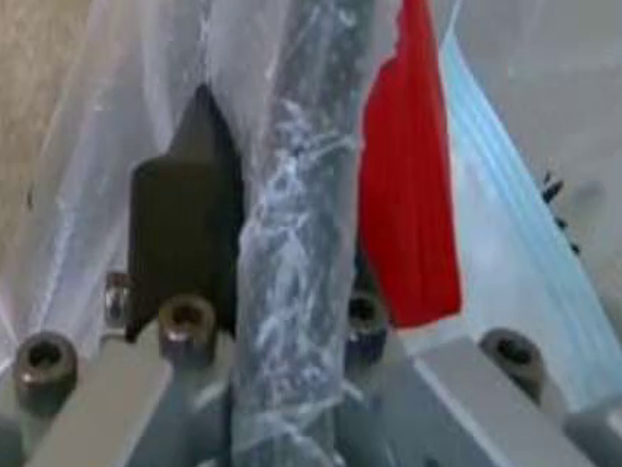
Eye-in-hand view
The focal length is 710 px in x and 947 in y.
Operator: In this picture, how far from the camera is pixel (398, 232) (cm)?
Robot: 13.5 centimetres
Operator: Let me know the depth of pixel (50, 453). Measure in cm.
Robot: 7.6 centimetres
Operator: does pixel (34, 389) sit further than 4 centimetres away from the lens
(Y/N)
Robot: Y
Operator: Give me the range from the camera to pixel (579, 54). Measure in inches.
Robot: 9.5 inches
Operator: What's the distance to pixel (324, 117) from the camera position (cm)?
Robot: 9.5 centimetres
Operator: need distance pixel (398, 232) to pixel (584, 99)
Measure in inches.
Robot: 5.3 inches
